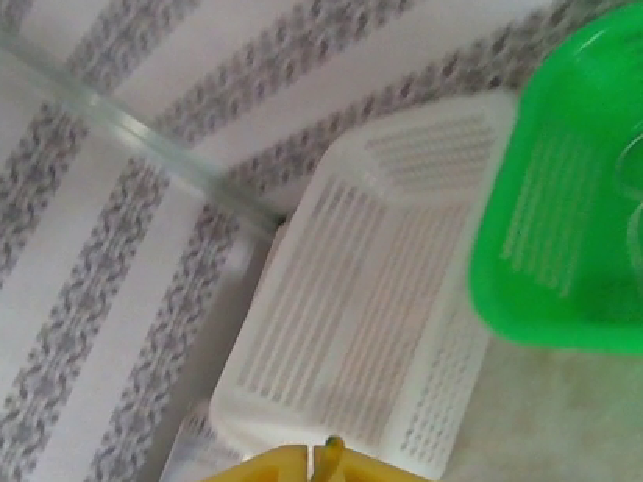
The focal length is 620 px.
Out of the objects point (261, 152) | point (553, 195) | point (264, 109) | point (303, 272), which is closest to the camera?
point (553, 195)

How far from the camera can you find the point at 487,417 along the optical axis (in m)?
0.489

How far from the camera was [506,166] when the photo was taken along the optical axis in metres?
0.466

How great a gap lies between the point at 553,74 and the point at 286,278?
1.067ft

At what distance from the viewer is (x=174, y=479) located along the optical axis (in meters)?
0.722

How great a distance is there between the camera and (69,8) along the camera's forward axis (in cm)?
70.3

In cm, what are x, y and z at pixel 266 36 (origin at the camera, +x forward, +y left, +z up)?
(65.5, 5.9, 21.8)

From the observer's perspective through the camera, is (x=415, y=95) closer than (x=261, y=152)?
Yes

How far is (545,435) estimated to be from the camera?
0.444 meters

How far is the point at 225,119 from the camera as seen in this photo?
81.2 cm

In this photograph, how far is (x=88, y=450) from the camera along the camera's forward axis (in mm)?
774

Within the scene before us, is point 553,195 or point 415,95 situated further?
point 415,95

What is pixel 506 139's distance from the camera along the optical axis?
480mm

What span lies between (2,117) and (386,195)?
1.641 ft

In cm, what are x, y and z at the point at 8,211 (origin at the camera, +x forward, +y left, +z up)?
(76.0, 39.5, 3.7)

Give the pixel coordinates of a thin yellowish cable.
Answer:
(333, 453)

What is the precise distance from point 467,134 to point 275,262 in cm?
23.5

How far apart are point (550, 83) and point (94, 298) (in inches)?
24.30
